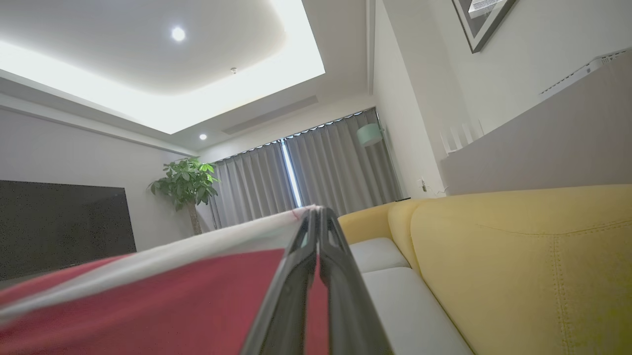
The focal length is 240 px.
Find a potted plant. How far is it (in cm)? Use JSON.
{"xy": [184, 184], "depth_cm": 309.0}
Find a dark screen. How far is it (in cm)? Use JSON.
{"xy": [64, 226], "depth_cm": 195.2}
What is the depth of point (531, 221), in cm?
37.5
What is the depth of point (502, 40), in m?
1.04
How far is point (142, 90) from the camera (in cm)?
254.0
